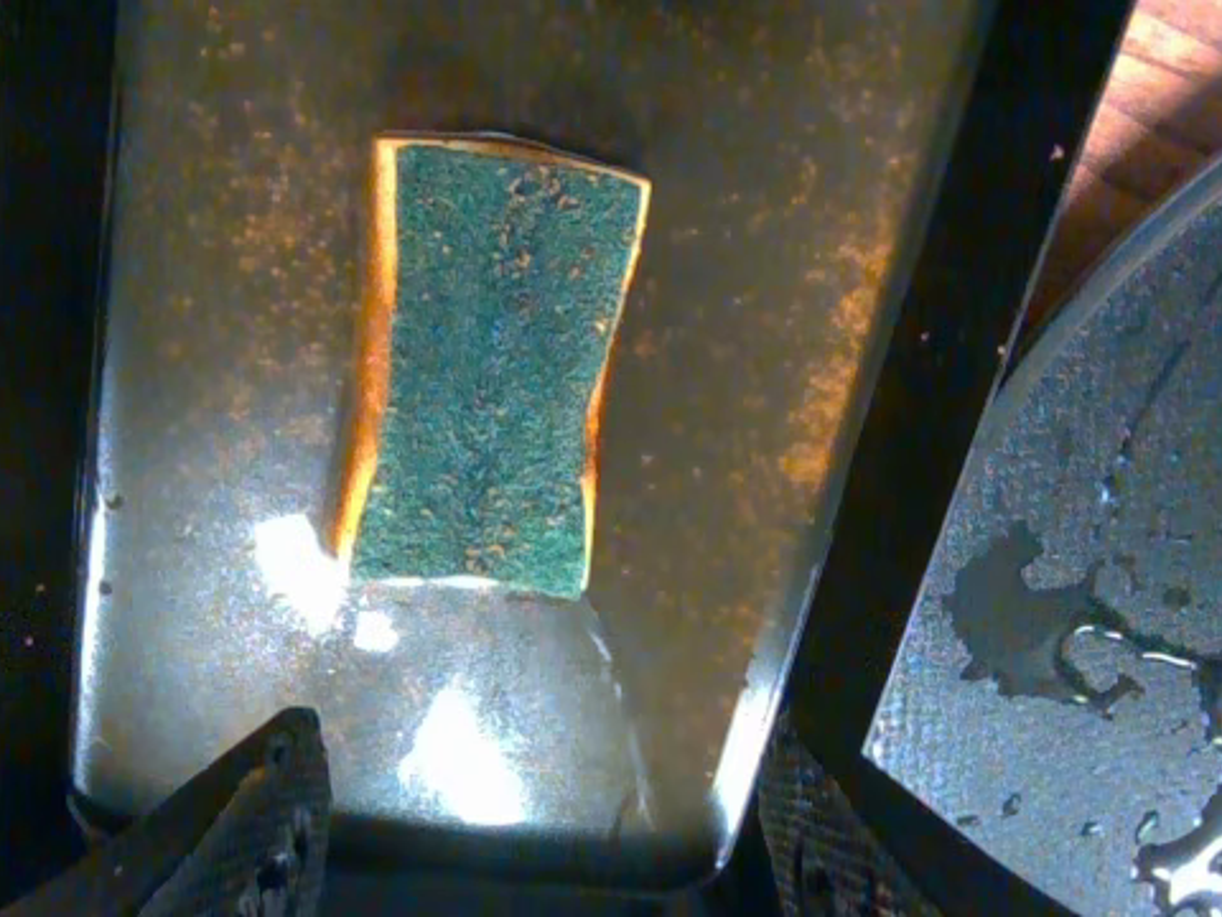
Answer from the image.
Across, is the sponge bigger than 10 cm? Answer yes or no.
no
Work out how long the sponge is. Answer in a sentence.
The longest measurement of the sponge is around 8.8 cm.
